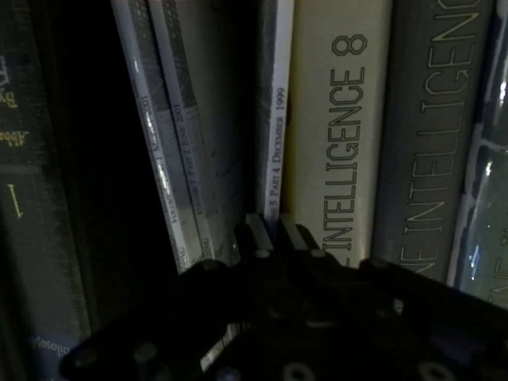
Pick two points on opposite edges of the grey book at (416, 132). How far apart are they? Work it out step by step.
Actual size: about 3.8 cm
Edges: (382, 127), (468, 141)
Size in the image = sqrt((468 - 382)^2 + (141 - 127)^2) = 87 px
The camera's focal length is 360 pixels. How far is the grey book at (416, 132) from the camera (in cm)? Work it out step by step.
Depth = focal length * actual size / size in the image = 360 * 3.8 / 87 = 15.7 cm
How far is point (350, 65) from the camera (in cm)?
15.9
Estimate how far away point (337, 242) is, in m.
0.190
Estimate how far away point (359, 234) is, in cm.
18.7
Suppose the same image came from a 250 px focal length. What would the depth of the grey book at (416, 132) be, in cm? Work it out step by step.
Depth = focal length * actual size / size in the image = 250 * 3.8 / 87 = 10.9 cm
